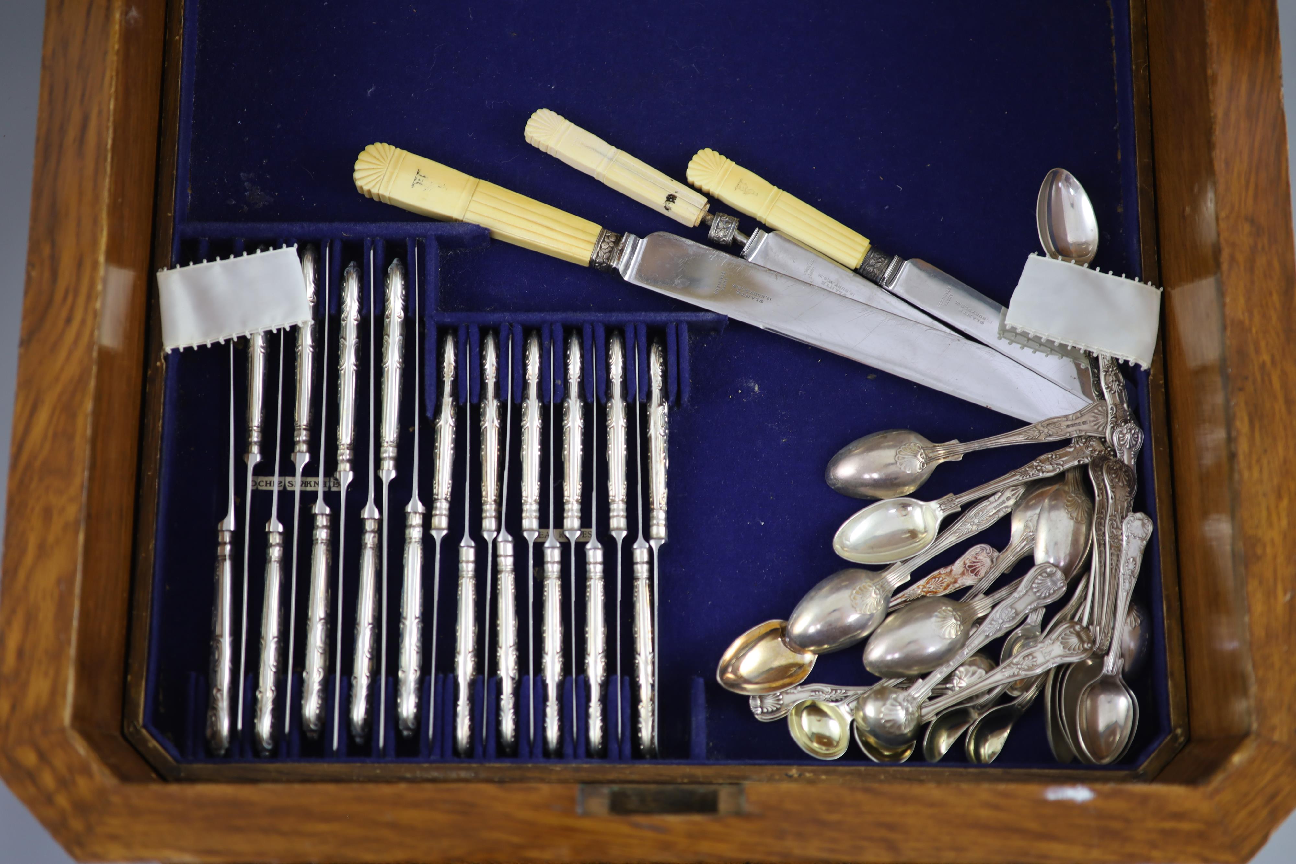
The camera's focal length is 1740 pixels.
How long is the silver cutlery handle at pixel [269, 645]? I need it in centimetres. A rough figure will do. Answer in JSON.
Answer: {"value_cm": 9}
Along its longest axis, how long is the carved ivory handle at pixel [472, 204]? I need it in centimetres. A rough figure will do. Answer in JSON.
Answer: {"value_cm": 11}
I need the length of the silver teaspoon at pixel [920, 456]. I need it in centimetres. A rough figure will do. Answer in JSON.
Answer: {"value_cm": 12}
